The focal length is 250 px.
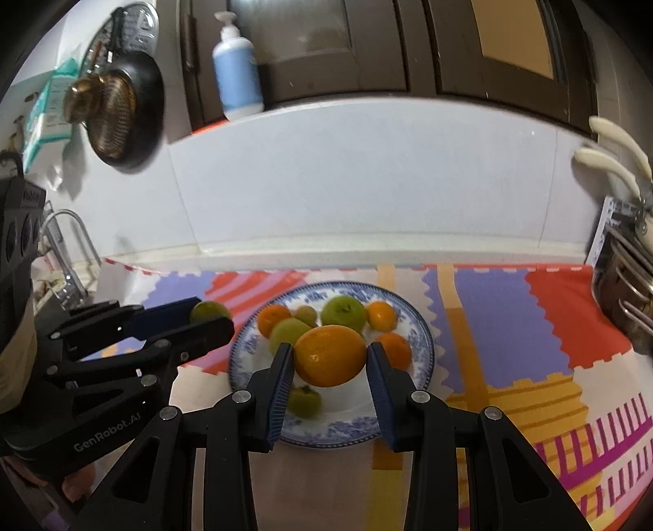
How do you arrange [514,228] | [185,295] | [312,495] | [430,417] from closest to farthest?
[430,417] → [312,495] → [514,228] → [185,295]

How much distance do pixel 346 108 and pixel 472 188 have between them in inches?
7.58

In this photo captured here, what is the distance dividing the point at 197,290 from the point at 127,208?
0.821 feet

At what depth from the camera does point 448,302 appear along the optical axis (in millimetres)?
298

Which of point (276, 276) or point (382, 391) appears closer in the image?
point (382, 391)

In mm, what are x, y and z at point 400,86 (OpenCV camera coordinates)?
(104, -259, 285)

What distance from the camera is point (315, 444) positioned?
0.541ft

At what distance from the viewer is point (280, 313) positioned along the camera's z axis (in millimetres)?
272

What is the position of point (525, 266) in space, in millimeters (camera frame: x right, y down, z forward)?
(313, -4, 308)

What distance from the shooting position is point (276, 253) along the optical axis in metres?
0.379

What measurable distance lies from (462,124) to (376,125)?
10.9 centimetres

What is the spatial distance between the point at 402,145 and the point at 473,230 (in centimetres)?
16.0

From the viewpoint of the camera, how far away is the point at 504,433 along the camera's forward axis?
48 mm

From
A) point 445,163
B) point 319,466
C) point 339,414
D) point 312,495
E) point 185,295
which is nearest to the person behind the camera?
point 312,495

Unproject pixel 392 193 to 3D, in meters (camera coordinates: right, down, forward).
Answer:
(0.087, -0.096, 0.315)

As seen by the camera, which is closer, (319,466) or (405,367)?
(319,466)

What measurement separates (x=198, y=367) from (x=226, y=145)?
295 mm

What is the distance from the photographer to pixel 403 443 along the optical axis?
0.191ft

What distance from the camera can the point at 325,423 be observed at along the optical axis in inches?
7.22

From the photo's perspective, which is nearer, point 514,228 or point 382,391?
point 382,391

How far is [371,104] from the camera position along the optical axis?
0.255 m

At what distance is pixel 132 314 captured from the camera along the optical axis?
0.395 ft

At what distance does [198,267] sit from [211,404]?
0.909 feet
